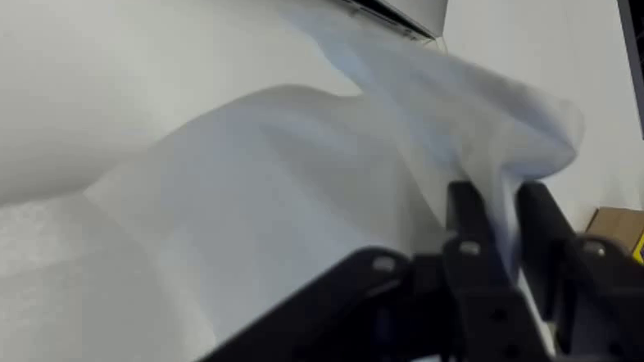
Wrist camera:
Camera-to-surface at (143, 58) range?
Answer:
Approximately 23.7 cm
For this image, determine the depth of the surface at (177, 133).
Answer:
Approximately 24.5 cm
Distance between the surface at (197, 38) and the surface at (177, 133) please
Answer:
Approximately 4.0 cm
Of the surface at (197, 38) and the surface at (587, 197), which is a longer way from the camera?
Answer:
The surface at (587, 197)
